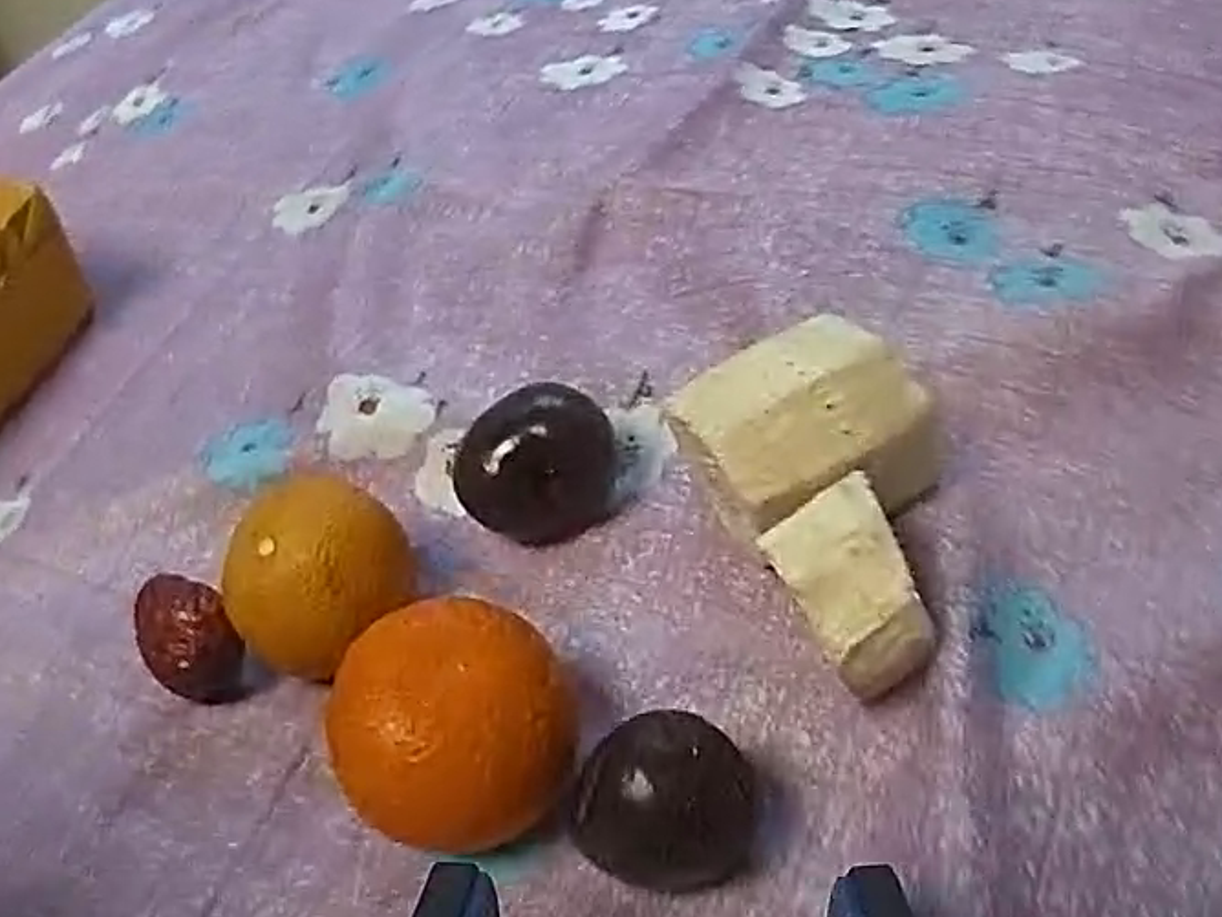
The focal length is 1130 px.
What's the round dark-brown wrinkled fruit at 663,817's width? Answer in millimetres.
My estimate is 23 mm.

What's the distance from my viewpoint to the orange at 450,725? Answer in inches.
Estimated at 6 in.

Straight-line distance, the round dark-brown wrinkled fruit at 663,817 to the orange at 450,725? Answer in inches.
Approximately 1 in.

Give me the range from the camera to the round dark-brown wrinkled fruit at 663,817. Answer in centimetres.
It's roughly 14 cm from the lens.

